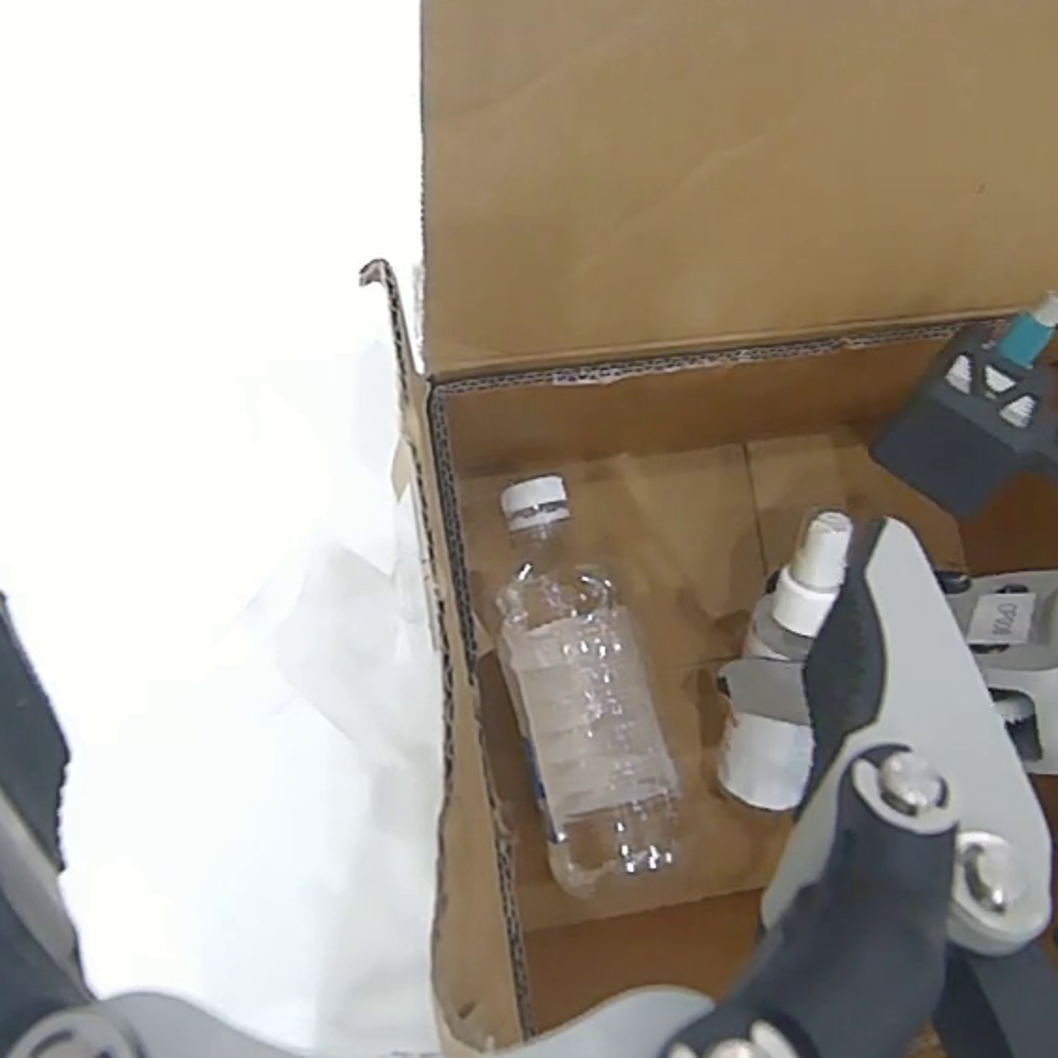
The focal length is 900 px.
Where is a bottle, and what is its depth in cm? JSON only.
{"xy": [568, 641], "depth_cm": 39.9}
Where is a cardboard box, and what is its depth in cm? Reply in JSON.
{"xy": [711, 202], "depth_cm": 26.0}
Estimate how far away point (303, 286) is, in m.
0.46
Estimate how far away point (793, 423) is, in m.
0.43
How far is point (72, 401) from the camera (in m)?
0.44
